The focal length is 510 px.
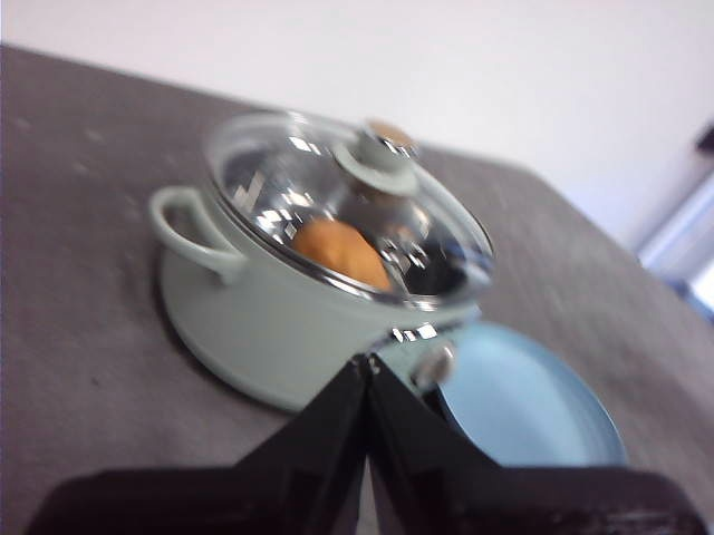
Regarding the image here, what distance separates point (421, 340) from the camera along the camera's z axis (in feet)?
1.04

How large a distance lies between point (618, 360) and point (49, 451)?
609 mm

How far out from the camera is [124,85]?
0.69m

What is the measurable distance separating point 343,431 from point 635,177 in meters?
1.60

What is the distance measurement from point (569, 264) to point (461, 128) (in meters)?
0.41

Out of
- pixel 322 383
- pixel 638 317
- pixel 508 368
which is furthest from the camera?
pixel 638 317

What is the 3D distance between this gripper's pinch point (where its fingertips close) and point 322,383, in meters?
0.20

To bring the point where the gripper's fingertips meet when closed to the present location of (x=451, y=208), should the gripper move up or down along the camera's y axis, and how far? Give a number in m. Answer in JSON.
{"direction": "up", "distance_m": 0.081}

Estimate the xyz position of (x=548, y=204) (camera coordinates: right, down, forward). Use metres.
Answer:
(0.361, -0.126, 1.003)

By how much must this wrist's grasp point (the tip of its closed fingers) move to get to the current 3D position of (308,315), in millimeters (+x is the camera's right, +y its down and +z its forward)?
(-34, 2, 167)

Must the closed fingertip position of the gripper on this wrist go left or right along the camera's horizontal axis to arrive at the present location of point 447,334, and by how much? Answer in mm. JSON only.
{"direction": "right", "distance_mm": 54}

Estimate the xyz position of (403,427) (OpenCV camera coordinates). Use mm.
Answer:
(7, 29, 92)

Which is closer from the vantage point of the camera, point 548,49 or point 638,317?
point 638,317

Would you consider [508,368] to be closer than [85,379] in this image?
No

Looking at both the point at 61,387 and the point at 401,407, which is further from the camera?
the point at 61,387

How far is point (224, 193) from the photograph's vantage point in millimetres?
313

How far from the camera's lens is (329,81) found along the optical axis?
2.869ft

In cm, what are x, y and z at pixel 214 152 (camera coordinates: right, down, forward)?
(-10.4, -8.0, 35.2)

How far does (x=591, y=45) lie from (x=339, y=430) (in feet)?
3.92

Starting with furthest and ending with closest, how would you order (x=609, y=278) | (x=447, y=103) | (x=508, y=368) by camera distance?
(x=447, y=103)
(x=609, y=278)
(x=508, y=368)

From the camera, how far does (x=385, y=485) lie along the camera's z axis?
97 millimetres

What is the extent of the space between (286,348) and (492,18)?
0.84 metres

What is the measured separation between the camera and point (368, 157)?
0.35 metres

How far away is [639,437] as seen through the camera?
0.53 metres

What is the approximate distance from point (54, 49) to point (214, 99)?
213 millimetres

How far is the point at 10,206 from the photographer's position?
43.3 cm

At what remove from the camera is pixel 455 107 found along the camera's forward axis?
1.02m
